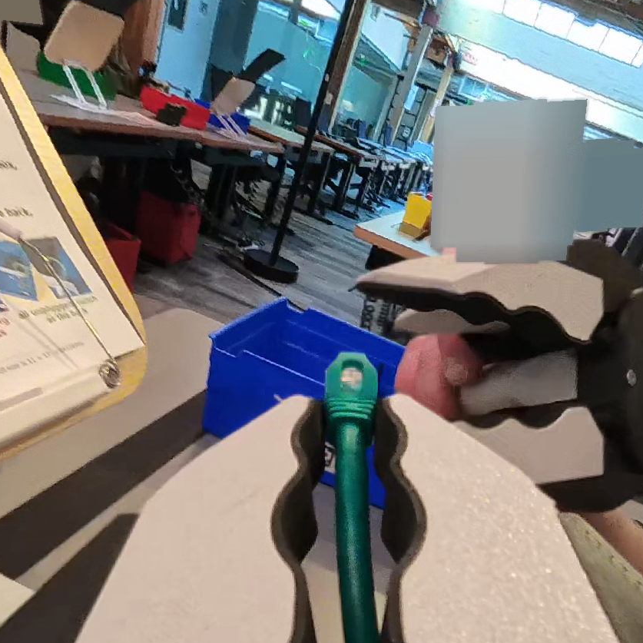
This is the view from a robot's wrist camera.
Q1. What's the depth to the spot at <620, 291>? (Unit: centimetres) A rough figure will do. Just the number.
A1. 23

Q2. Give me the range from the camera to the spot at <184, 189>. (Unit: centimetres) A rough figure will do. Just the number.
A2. 348

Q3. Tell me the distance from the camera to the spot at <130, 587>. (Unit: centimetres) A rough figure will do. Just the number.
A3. 8

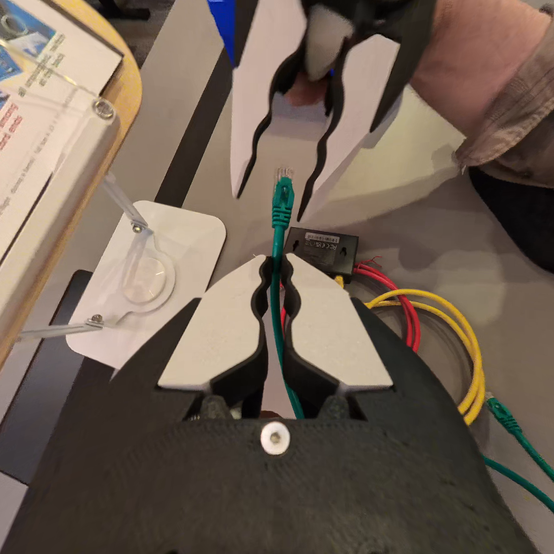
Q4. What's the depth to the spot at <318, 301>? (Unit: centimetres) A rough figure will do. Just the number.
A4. 9

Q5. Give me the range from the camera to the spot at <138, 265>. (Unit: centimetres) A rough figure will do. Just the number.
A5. 31

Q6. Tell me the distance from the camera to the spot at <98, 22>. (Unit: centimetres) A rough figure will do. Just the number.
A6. 17

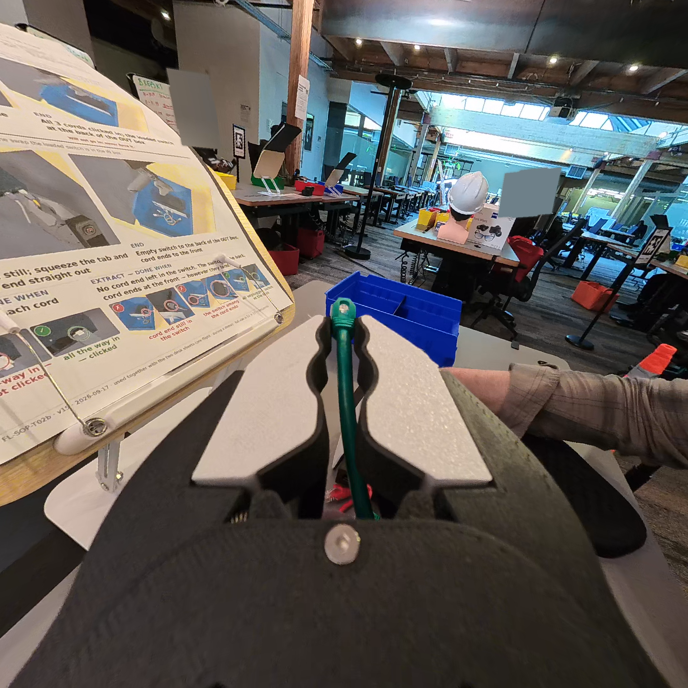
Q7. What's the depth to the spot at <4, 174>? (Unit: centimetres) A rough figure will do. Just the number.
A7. 20

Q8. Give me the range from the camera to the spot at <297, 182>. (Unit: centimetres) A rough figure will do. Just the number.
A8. 307

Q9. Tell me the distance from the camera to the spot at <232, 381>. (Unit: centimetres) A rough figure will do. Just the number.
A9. 9

